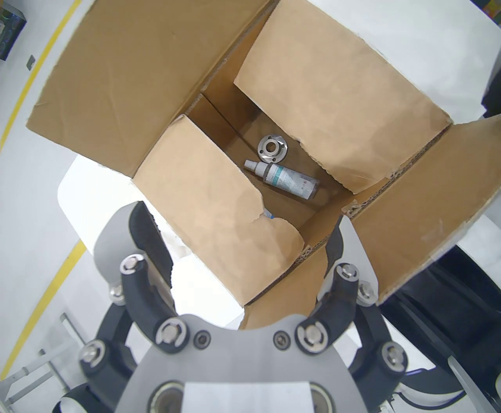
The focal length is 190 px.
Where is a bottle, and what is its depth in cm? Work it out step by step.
Position in the image: (284, 178)
Opposite edges: (245, 162), (316, 191)
Size in the image = √((316 − 245)² + (191 − 162)²) = 77 px
Physical size ≈ 14.0 cm
Depth = focal length × physical size ÷ size in the image = 190 × 14.0 ÷ 77 = 34.5 cm
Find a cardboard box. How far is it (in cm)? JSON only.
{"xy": [115, 95], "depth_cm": 19.9}
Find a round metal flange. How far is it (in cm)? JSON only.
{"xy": [272, 148], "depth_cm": 36.6}
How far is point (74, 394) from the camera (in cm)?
118.8
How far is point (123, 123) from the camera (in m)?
0.22
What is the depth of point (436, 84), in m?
0.29
